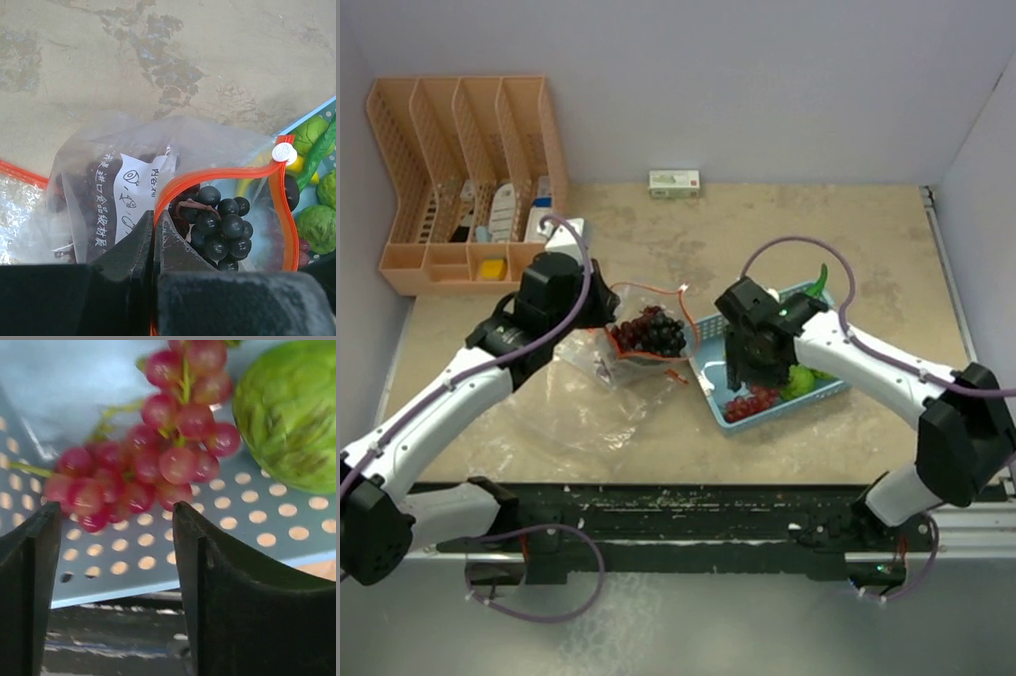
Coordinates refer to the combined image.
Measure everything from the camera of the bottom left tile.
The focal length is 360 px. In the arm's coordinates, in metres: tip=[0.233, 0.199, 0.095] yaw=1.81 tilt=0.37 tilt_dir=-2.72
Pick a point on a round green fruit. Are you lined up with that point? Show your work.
Round green fruit: at (317, 412)
Where the gripper would land: (123, 458)
Error right in the image ≈ 0.075 m
Error up in the image ≈ 0.040 m
Image right, in the arm's axes = (cos(yaw), sin(yaw)) = (cos(1.81), sin(1.81)) = (-0.237, 0.972)
Image up, in the arm's axes = (-sin(yaw), cos(yaw)) = (-0.972, -0.237)
Move = error right × image right + error up × image up = 0.075 × (-0.237, 0.972) + 0.040 × (-0.972, -0.237) = (-0.057, 0.063) m
Goal = tip + move = (0.233, 0.199) + (-0.057, 0.063) = (0.176, 0.262) m
Length of the move = √((-0.057)² + 0.063²) = 0.085 m
Lined up (within 0.02 m)? 0.085 ≥ 0.02, so no
